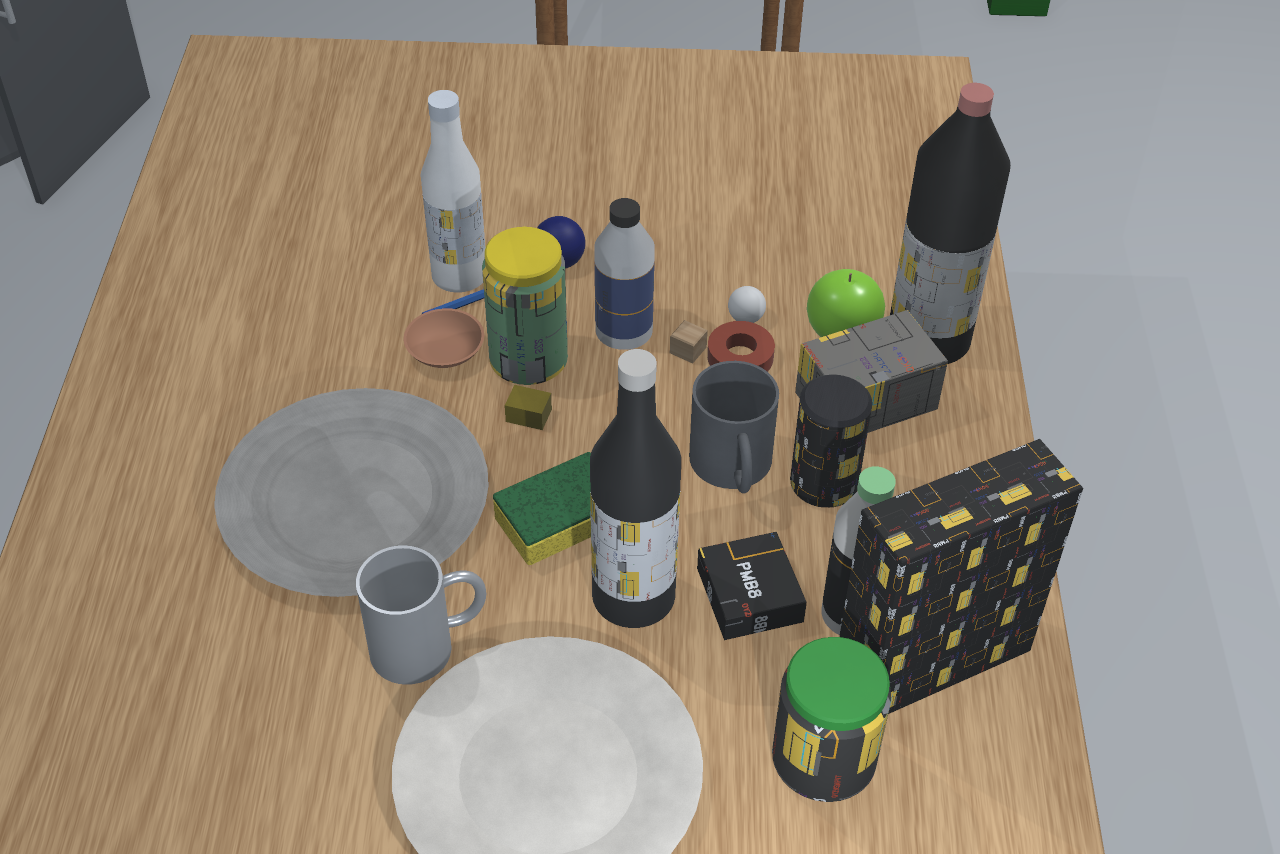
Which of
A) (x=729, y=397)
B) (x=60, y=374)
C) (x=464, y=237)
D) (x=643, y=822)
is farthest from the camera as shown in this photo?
(x=60, y=374)

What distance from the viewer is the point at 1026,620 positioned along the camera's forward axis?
1.427 metres

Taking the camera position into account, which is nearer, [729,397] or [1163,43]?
[729,397]

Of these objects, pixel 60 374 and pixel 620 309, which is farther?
pixel 60 374

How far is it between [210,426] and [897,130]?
2.875 ft

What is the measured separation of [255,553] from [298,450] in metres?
0.135

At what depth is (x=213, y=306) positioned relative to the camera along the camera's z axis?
1758mm

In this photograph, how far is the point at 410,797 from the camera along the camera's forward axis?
4.440ft

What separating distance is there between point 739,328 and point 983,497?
47.7 cm

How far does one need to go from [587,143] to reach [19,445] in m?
1.039

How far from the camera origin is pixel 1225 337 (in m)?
2.613

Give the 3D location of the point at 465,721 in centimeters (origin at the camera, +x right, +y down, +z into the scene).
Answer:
(-14.8, 25.0, 141.1)

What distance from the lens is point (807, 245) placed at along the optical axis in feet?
6.018

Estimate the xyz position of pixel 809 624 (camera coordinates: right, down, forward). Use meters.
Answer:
(0.152, 0.177, 1.492)

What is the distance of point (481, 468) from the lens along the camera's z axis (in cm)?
158.7

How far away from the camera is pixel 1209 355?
2586 millimetres

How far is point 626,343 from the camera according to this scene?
171.5 cm
